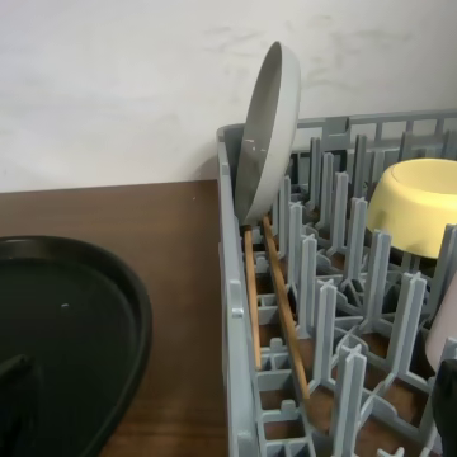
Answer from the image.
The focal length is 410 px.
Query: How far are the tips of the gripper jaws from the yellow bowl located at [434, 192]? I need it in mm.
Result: 289
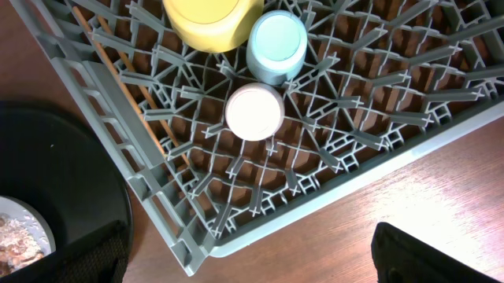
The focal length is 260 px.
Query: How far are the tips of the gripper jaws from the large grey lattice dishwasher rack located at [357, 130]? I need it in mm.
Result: 305
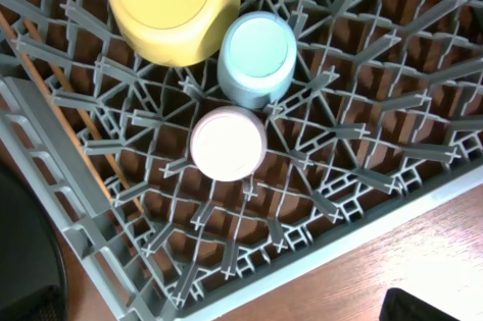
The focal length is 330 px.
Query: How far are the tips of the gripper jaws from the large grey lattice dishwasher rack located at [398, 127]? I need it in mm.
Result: 332
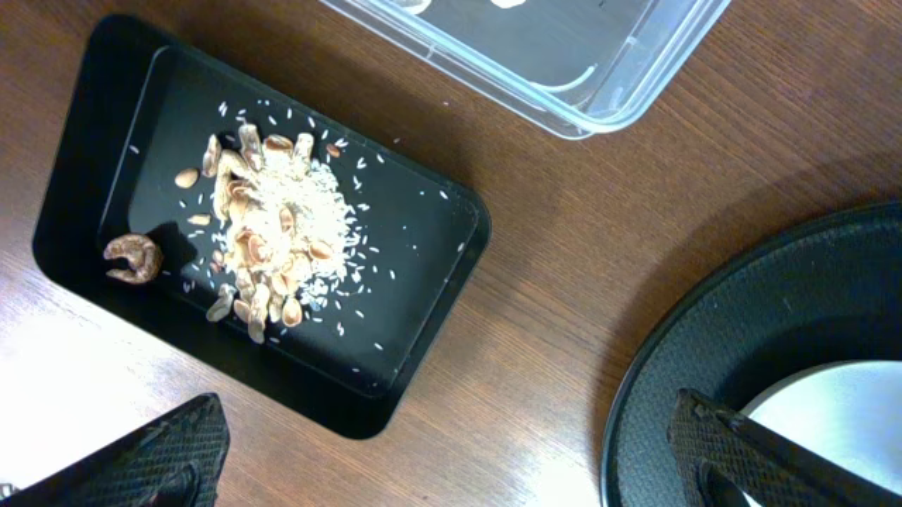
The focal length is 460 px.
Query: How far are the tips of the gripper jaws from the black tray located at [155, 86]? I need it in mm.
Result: 328
